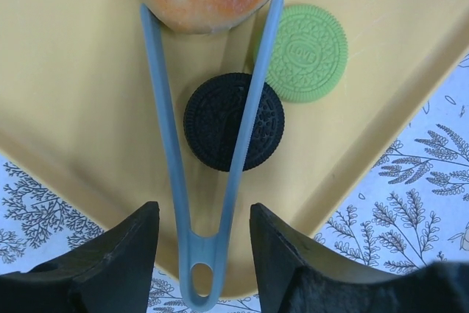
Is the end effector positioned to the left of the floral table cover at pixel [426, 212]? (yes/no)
Yes.
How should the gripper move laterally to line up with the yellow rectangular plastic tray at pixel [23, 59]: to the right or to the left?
left
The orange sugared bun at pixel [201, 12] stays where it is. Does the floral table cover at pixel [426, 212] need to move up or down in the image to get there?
up
